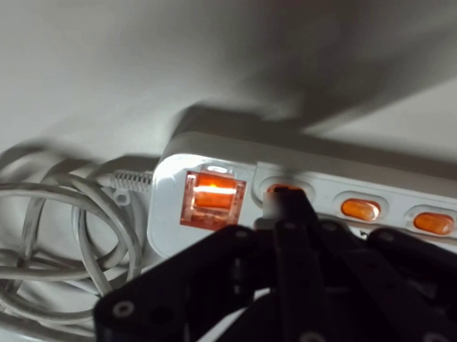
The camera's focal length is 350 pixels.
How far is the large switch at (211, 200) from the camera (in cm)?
19.0
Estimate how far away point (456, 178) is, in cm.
22.1
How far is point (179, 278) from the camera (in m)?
0.097
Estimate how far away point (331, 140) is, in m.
0.215
